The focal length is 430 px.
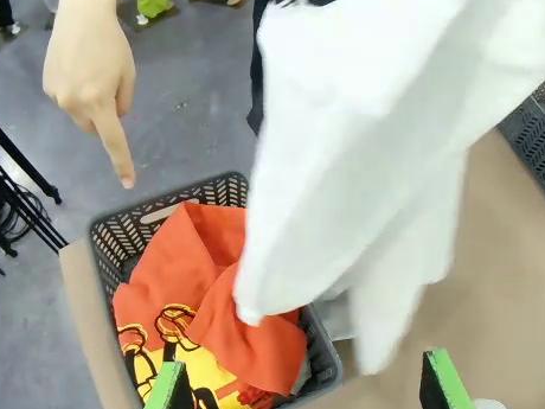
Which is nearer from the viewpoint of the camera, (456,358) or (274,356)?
(274,356)

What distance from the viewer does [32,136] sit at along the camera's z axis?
182.7 cm

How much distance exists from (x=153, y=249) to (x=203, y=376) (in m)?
0.163

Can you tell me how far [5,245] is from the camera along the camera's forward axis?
4.761 ft

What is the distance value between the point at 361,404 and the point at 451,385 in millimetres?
475

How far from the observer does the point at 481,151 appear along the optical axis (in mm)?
749

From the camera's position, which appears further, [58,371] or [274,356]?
[58,371]

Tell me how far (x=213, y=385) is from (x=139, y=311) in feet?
0.377

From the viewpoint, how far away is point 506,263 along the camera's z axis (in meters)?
0.635

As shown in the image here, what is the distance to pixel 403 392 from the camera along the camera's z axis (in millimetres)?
534

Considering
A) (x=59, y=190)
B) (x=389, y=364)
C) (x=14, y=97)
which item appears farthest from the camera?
(x=14, y=97)

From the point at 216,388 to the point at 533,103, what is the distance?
695 millimetres

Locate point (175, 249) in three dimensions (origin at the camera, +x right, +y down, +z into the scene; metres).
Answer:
(-0.115, 0.053, 0.500)

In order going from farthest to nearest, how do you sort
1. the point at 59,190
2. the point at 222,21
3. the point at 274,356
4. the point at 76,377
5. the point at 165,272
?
the point at 222,21 → the point at 59,190 → the point at 76,377 → the point at 165,272 → the point at 274,356

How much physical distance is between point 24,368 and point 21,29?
208.4 cm

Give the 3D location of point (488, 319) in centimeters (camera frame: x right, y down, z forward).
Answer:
(33.3, 17.6, 58.7)

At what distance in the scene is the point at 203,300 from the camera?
18.79 inches

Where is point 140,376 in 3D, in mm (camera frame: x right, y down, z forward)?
(-145, 183, 422)

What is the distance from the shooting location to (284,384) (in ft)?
1.376

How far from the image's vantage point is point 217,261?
0.521 metres

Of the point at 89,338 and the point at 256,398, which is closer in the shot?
the point at 256,398

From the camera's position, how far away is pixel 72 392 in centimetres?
128.4

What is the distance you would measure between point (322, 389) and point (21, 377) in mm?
1371
